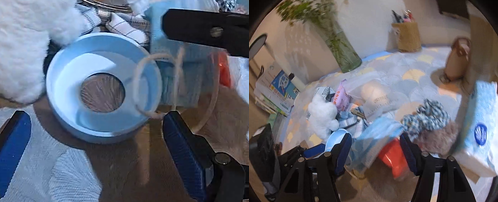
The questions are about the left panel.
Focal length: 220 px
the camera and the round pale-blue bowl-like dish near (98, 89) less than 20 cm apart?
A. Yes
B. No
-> A.
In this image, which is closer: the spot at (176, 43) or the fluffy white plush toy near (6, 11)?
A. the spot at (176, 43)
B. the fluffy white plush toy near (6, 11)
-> B.
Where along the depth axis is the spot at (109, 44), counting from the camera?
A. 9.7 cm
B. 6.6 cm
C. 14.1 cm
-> C.
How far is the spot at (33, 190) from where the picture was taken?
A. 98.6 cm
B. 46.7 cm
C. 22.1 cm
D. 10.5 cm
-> D.
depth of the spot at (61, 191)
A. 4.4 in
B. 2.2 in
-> A.
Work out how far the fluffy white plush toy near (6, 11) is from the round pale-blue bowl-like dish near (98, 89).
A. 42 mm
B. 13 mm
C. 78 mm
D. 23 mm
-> C.
